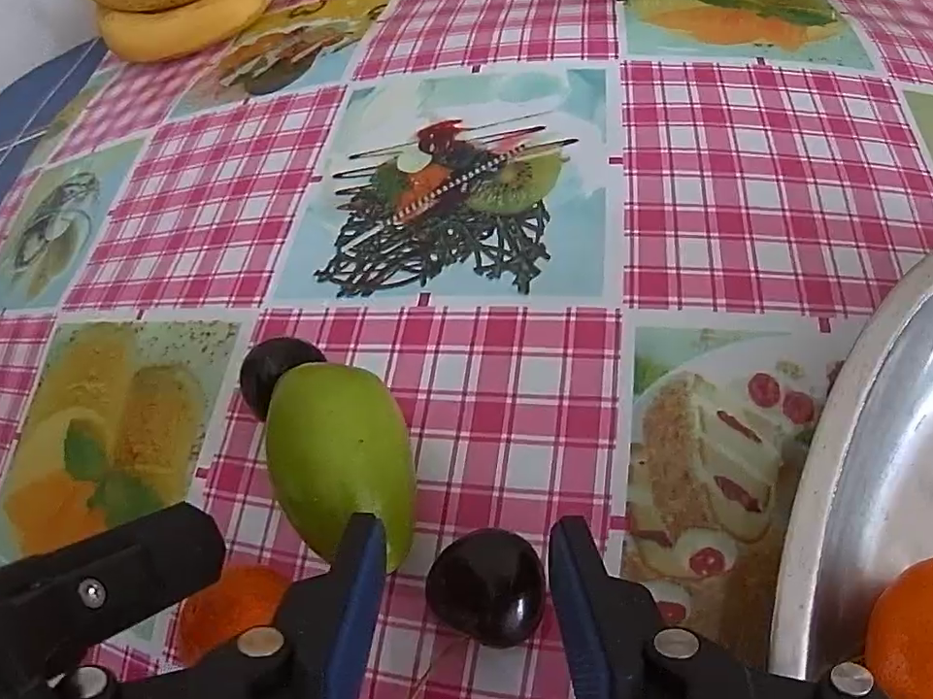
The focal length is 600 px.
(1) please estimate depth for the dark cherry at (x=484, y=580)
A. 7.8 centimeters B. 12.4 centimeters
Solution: B
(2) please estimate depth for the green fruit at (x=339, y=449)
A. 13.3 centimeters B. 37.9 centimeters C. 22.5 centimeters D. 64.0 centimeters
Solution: A
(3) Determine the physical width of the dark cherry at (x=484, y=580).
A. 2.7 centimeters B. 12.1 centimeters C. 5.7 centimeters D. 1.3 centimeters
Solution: A
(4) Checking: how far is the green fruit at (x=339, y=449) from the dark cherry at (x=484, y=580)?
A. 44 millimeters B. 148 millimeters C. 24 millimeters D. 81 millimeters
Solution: A
